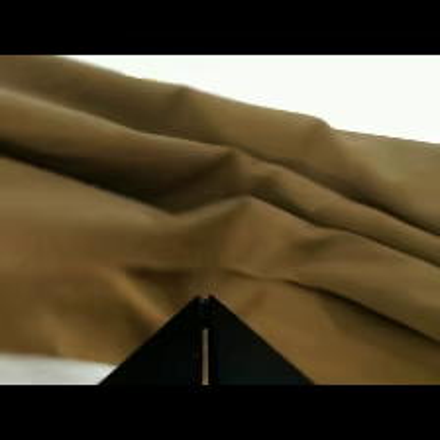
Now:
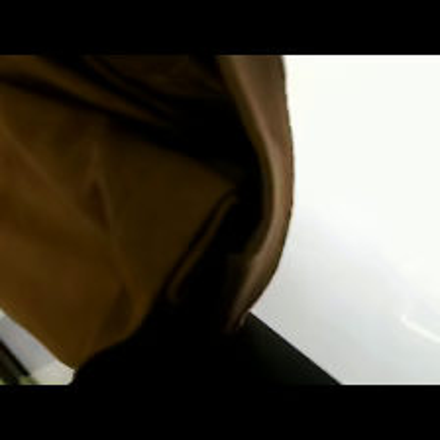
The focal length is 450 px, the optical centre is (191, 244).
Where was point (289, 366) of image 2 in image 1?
on the gripper
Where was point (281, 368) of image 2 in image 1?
on the gripper
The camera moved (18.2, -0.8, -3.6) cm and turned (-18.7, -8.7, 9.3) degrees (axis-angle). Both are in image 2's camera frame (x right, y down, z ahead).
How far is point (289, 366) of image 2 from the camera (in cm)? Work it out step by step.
Match in image 1: it moves with the camera, so can't triangulate
Depth by eye ≈ 11.1 cm
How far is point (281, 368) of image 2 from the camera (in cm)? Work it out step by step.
Match in image 1: it moves with the camera, so can't triangulate
Depth by eye ≈ 11.0 cm
